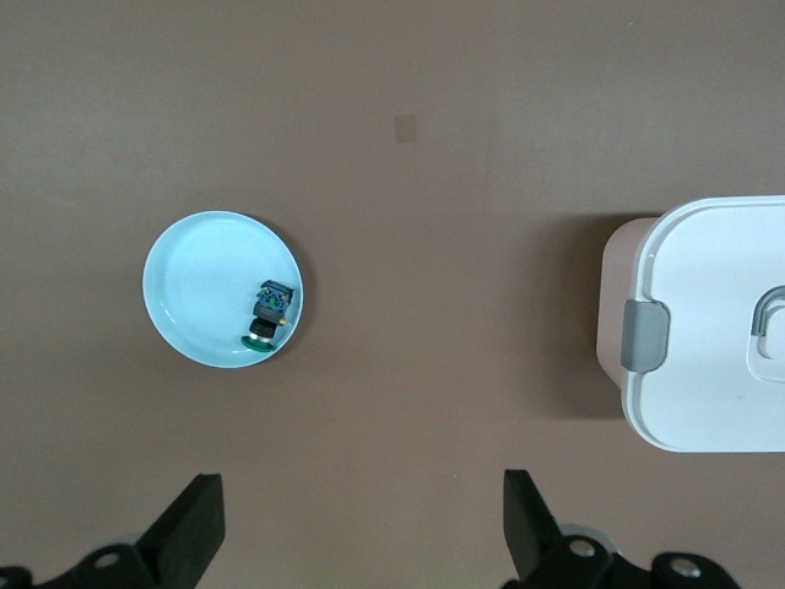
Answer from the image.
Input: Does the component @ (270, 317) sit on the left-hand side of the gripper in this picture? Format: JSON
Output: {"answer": true}
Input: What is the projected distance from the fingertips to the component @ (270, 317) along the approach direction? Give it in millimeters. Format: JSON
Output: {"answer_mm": 378}
